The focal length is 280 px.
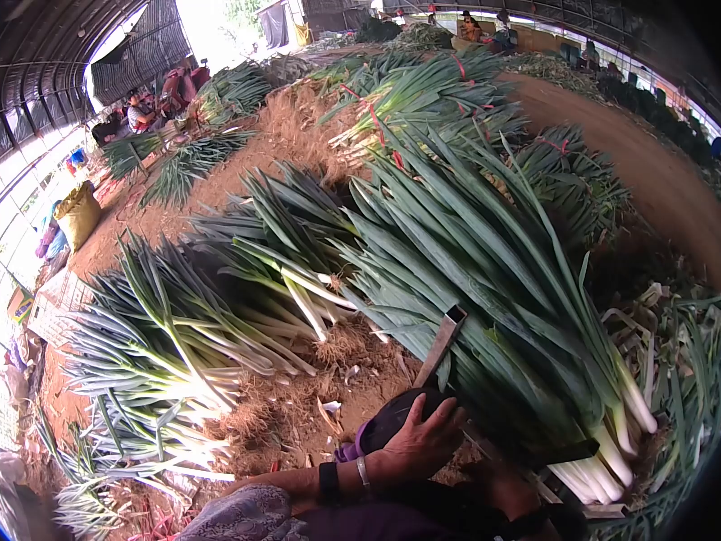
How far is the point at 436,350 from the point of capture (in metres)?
0.466

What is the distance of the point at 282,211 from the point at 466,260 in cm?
77.1

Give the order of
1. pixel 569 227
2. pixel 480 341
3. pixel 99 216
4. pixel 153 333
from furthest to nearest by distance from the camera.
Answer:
pixel 99 216 → pixel 569 227 → pixel 153 333 → pixel 480 341

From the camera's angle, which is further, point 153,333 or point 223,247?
point 223,247

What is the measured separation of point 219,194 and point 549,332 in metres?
1.891

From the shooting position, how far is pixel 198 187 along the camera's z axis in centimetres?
180.0

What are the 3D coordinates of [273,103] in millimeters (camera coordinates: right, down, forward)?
(-751, -1506, 2080)

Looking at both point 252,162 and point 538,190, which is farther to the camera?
point 252,162

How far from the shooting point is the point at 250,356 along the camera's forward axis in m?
0.695

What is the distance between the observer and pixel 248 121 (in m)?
2.506

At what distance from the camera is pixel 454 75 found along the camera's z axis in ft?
3.398

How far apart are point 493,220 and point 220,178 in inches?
76.60

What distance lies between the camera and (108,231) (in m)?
1.786

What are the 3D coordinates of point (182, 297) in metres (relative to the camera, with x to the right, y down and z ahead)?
(-0.555, 0.087, 0.738)

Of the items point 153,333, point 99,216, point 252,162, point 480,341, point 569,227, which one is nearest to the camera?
point 480,341

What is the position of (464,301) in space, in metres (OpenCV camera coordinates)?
(0.156, 0.046, 0.393)

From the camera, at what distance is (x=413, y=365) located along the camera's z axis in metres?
0.820

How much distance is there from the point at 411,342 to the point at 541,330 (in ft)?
1.150

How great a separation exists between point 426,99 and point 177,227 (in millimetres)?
1640

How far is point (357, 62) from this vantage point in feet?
5.834

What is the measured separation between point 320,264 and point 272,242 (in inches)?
7.64

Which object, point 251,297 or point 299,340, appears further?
point 251,297

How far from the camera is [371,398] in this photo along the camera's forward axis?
0.776 meters
